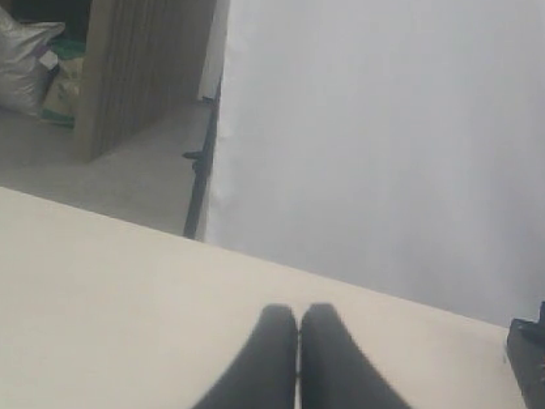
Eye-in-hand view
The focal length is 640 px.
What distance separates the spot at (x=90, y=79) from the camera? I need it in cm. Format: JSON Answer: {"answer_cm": 232.0}
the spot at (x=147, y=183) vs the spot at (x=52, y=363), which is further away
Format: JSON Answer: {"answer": "spot at (x=147, y=183)"}
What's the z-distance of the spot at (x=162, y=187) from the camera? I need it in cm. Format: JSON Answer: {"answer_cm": 235.4}
